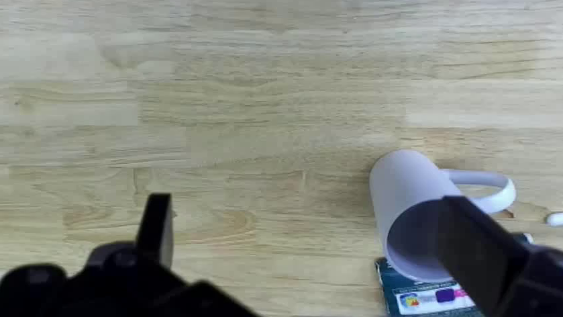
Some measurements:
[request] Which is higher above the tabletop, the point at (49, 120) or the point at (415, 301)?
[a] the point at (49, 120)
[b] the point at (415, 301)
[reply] [b] the point at (415, 301)
